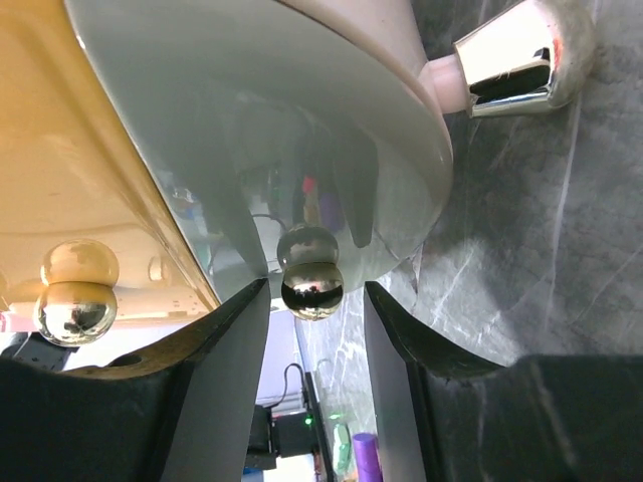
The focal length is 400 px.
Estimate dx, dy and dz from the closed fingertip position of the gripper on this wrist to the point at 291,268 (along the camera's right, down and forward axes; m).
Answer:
(-0.008, -0.008, -0.008)

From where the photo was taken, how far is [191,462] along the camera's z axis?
0.073 metres

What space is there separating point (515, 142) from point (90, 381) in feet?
0.389

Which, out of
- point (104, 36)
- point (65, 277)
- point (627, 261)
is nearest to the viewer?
point (104, 36)

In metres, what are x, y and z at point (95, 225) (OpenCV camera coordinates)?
(-0.066, -0.004, 0.111)

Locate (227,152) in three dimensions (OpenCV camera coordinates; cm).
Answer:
(-2.3, -2.0, 8.9)

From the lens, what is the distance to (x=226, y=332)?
0.302ft

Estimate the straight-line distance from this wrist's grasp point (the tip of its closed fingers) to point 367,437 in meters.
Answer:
0.198

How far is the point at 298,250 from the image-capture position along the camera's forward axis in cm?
13.2

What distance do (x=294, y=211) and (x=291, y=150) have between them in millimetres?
25

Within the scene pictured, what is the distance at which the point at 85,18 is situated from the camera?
0.201 feet

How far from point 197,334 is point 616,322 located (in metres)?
0.095

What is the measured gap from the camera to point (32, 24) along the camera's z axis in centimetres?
6.5

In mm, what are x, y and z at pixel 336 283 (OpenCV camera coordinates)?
(2, 16, 139)

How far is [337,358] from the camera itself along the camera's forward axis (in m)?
0.441

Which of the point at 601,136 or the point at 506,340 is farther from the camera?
the point at 506,340

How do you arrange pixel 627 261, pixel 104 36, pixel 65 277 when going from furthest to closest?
pixel 65 277
pixel 627 261
pixel 104 36

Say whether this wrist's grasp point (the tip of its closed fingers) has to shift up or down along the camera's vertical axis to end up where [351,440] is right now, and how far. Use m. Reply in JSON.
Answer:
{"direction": "down", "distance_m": 0.188}

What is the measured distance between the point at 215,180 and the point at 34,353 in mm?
406

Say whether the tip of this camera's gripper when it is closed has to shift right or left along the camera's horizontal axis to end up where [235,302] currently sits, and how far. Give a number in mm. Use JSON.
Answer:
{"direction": "left", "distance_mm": 22}

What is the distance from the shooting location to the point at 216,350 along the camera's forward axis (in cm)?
8.3

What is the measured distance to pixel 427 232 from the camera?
134mm

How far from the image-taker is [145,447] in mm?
58

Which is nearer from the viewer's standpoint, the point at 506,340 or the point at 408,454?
the point at 408,454

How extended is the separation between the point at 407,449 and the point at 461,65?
0.270 feet

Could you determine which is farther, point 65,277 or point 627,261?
point 65,277
